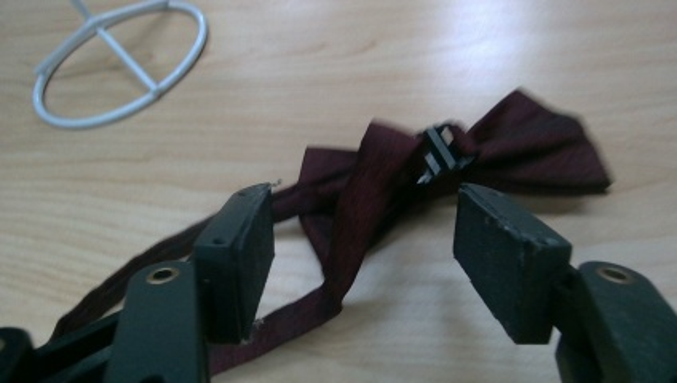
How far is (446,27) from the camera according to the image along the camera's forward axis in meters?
0.210

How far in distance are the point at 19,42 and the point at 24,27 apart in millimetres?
24

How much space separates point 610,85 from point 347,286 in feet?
0.547

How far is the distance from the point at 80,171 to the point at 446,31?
0.235 meters

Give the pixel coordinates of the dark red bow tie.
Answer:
(479,157)

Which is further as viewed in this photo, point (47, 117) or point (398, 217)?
point (47, 117)

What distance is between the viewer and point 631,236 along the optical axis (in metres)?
0.129

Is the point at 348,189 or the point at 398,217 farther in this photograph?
the point at 398,217

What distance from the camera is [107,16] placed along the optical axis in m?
0.292

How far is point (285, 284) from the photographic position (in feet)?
0.474

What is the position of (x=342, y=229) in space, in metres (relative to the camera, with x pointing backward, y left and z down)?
(-0.089, -0.001, 0.010)

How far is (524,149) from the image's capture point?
0.137 m

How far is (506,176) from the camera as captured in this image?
0.137m

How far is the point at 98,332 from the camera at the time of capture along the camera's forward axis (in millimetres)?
66

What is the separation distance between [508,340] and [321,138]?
0.122m

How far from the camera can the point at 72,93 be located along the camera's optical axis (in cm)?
25.1

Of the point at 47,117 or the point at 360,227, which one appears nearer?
the point at 360,227

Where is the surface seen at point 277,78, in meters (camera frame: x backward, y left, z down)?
(-0.215, 0.038, -0.069)
